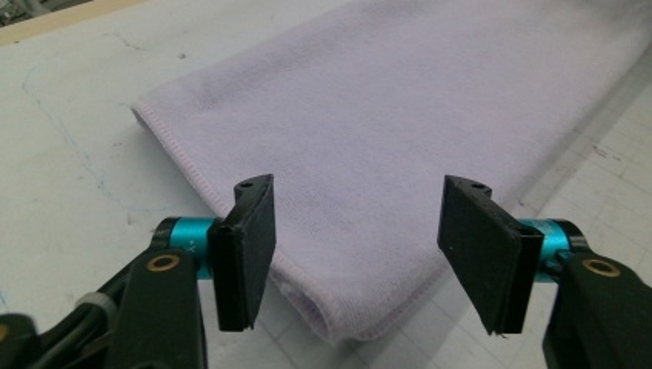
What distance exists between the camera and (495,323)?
0.242ft

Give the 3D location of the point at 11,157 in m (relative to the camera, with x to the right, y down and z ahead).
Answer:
(-0.171, -0.015, 0.180)

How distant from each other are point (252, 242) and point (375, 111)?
0.511ft

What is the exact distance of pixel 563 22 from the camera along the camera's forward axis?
0.29 meters

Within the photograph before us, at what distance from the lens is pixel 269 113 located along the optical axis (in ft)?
0.68

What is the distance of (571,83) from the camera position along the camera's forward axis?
24.0cm

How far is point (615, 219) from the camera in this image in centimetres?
17.4

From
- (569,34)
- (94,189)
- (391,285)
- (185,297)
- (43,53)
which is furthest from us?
(569,34)

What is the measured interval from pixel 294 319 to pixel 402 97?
155 mm

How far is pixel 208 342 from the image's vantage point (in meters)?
0.13

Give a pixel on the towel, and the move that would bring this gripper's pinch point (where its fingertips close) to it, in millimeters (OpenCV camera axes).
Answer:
(399, 99), offset (39, -64, 108)

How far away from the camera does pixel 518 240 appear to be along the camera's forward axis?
6.9 centimetres

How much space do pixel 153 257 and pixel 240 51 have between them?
21.5 centimetres

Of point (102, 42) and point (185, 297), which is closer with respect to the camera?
point (185, 297)

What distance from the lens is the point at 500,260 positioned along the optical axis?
0.241 ft

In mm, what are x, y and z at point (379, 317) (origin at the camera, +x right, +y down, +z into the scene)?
(21, 52, 131)

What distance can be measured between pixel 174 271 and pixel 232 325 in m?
0.02

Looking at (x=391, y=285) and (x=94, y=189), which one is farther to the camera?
(x=94, y=189)
